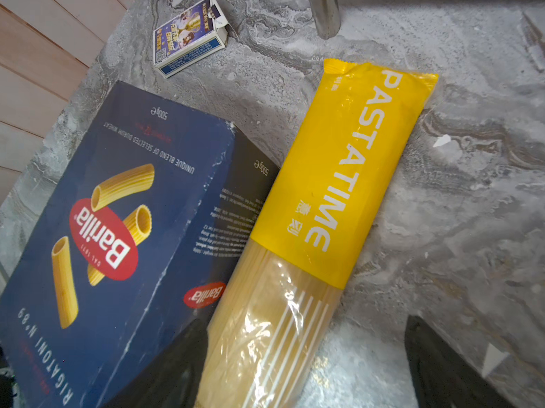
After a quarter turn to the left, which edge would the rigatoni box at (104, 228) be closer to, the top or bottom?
bottom
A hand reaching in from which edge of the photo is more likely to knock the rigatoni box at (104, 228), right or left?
left
